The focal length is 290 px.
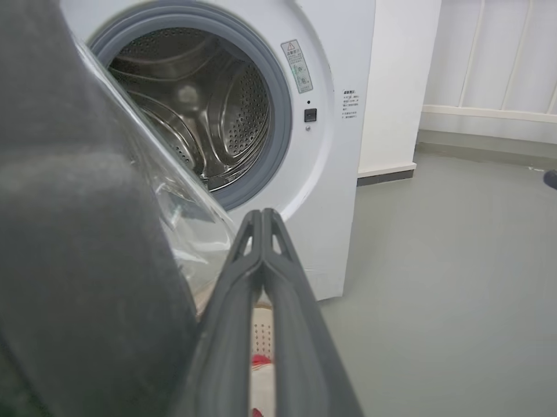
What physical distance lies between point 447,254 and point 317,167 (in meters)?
0.614

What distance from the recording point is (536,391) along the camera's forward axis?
21.25 inches

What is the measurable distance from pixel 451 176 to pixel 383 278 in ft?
2.711

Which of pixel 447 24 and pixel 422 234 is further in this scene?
pixel 447 24

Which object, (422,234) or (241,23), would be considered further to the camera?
(422,234)

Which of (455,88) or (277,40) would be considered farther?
(455,88)

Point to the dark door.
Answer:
[44,231]

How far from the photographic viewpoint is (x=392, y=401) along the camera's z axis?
1.778 ft

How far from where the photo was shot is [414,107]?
1201 millimetres

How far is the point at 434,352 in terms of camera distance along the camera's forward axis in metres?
0.624

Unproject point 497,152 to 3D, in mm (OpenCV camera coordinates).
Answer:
(1143, -293, 1493)

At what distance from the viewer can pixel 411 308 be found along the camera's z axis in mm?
725

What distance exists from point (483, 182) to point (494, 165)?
0.245m

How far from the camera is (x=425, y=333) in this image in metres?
0.664

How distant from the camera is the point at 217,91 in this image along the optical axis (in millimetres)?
791

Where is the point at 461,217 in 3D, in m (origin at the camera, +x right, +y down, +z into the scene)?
(0.675, 0.033, 1.069)

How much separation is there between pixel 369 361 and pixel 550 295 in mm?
532

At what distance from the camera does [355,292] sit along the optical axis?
0.780 meters
